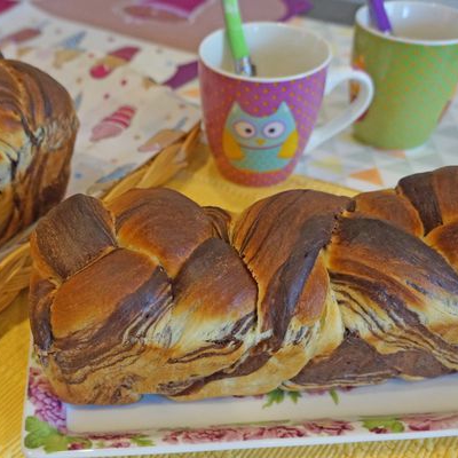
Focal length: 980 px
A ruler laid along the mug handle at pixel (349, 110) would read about 2.5 in.
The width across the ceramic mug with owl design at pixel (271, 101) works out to 3.8 in.
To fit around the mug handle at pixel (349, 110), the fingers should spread 1.1 in.
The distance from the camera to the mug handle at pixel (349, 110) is 25.5 in.
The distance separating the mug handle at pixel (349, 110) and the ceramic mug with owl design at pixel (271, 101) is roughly 3.1 in.
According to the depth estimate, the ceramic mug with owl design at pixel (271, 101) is 23.3 in from the camera.
